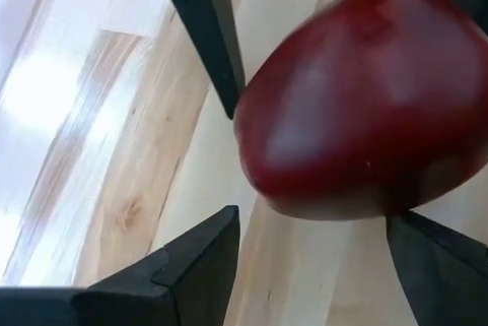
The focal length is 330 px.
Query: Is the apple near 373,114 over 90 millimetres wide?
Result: No.
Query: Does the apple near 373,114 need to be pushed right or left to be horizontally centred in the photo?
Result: left
